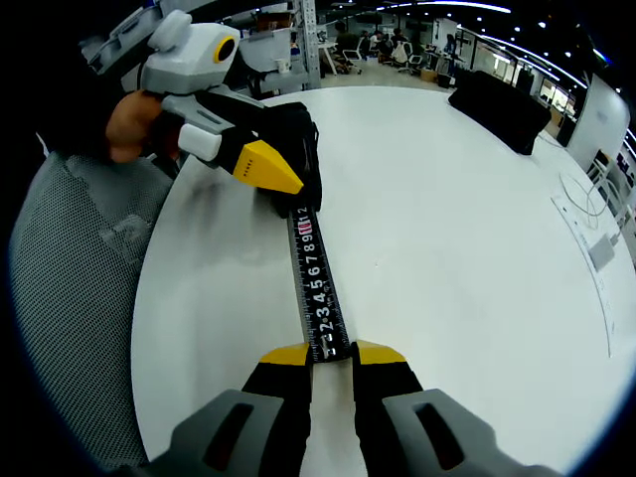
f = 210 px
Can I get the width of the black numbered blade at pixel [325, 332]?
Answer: about 2.3 centimetres
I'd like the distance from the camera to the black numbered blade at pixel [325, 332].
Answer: about 11.6 centimetres
